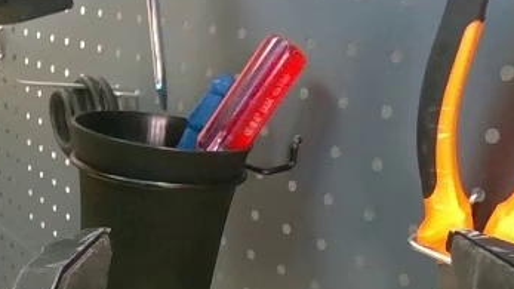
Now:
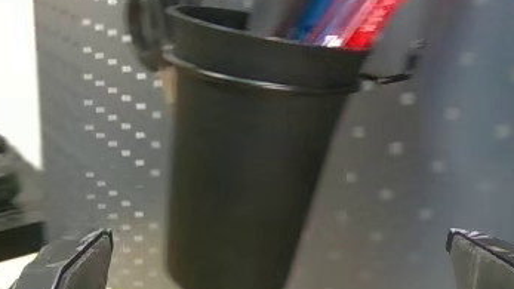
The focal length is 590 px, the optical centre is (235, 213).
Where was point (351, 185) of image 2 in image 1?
[252, 262]
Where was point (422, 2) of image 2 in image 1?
[299, 103]
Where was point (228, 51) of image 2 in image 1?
[121, 156]
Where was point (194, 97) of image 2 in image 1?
[96, 193]
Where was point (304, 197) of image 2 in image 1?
[199, 278]
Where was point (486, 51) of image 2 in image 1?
[350, 147]
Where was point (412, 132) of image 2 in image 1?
[298, 215]
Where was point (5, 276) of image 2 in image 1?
out of view
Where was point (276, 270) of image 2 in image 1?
out of view
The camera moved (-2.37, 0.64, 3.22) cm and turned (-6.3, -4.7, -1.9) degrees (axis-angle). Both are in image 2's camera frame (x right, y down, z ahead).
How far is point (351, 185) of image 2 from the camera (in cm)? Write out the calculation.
Match in image 1: (252, 262)
Lens distortion: small
With the camera's turn undone = (252, 262) rotated by (6.3, 4.7, 1.9) degrees = (300, 198)
Shift in x = 300 - 351 = -51 px
Pixels from centre = 300 - 235 = 65 px
Depth = (focal length * move right - pixels from centre * move ahead) / shift = (590 * (-2.37) - 65 * 3.22) / (-51) = (-1398.3 - 209.3) / (-51) = -1607.6 / (-51) = 31.5 cm
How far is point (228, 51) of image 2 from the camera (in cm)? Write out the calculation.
Match in image 1: (121, 156)
Lens distortion: small
With the camera's turn undone = (121, 156) rotated by (6.3, 4.7, 1.9) degrees = (172, 88)
Shift in x = 172 - 228 = -56 px
Pixels from centre = 172 - 235 = -63 px
Depth = (focal length * move right - pixels from centre * move ahead) / shift = (590 * (-2.37) - (-63) * 3.22) / (-56) = (-1398.3 - (-202.86)) / (-56) = -1195.44 / (-56) = 21.3 cm
